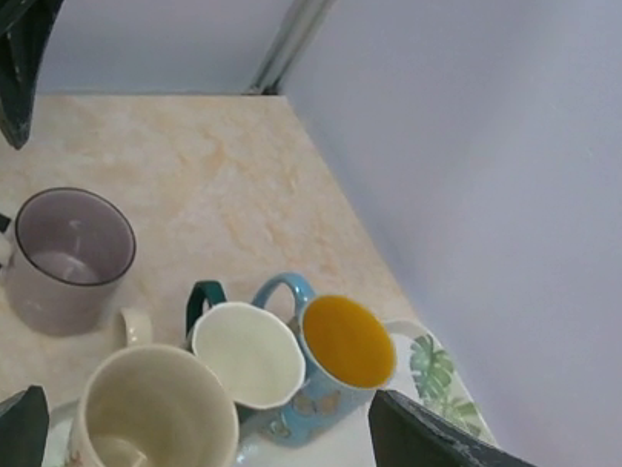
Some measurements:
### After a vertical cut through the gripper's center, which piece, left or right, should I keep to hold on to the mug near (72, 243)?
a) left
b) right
a

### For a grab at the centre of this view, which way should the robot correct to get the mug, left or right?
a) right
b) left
b

